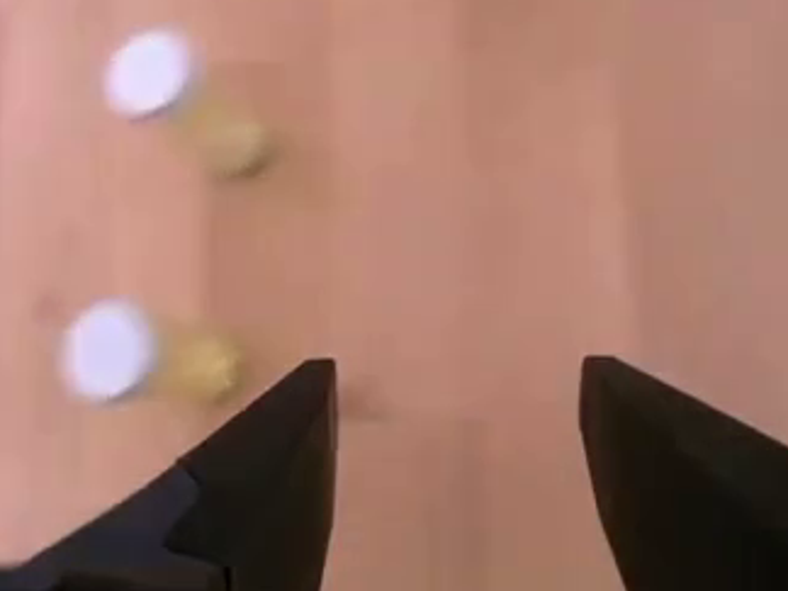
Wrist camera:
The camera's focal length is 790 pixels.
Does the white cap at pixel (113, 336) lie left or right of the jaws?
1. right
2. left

2

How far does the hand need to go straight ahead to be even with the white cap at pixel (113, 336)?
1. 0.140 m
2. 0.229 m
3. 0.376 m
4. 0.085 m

4

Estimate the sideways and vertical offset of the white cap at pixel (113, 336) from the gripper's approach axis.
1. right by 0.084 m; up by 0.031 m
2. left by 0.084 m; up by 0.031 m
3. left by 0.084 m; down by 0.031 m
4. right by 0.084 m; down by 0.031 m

3

